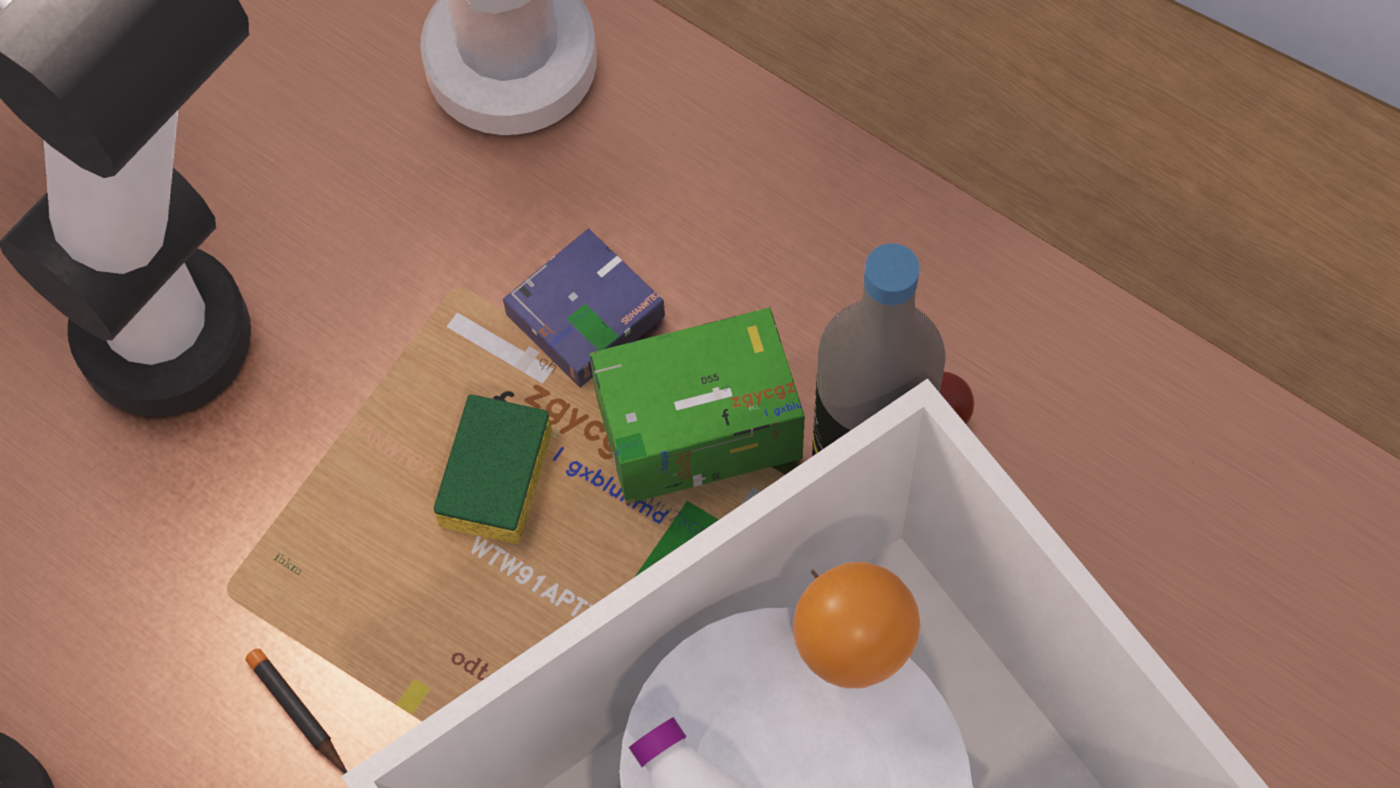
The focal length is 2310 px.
### Compute the norm of the vector from the sponge near x=493, y=469 to the marker near x=293, y=706.
About 0.7 feet

### How far away from the viewer does the sponge near x=493, y=469 sit?
About 5.0 feet

### Give me the depth of the box near x=698, y=405.
About 4.9 feet

### What depth would a depth sensor at the camera report for the marker near x=293, y=706?
About 4.9 feet

### Is point x=1343, y=241 nearer to the camera than point x=994, y=550, or the other way round?
Point x=994, y=550

### How far back from the lens is point x=932, y=417?
About 4.4 feet

